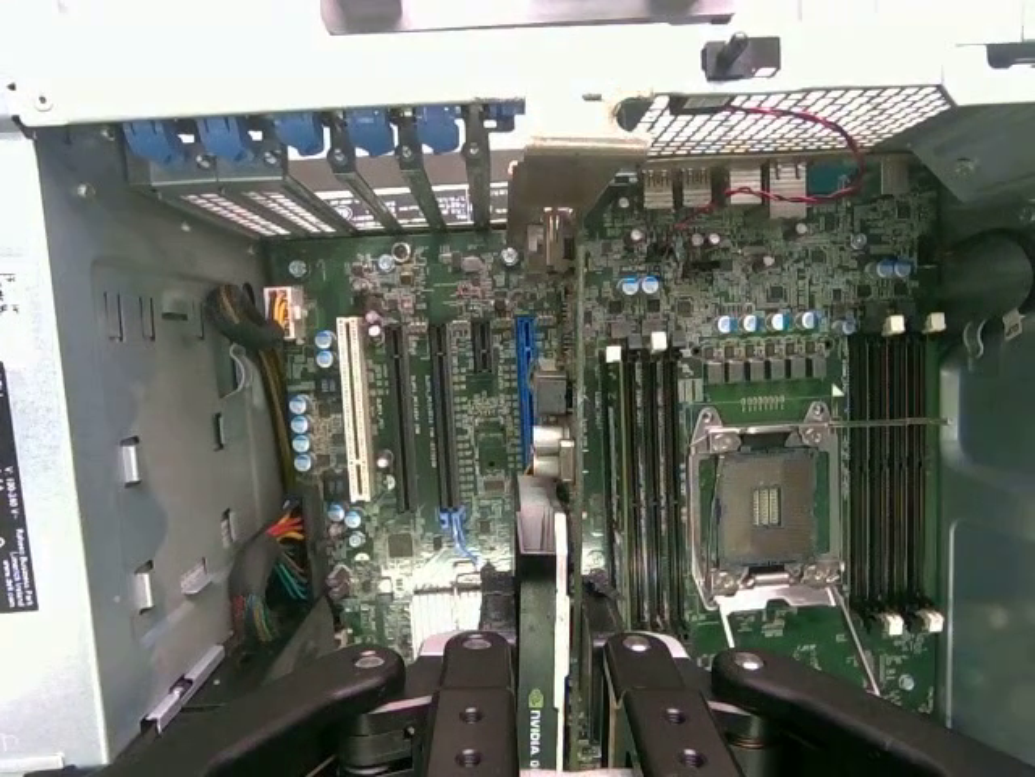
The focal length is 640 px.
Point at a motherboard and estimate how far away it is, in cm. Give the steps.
Pixel: (738, 348)
Edge pixels: (293, 448), (935, 440)
Apparent size = √((935 − 293)² + (448 − 440)²) = 642 px
Actual size ≈ 31.7 cm
Distance = focal length × actual size / apparent size = 640 × 31.7 / 642 = 31.6 cm
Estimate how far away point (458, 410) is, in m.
0.308
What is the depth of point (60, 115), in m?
0.148
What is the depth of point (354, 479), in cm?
29.6
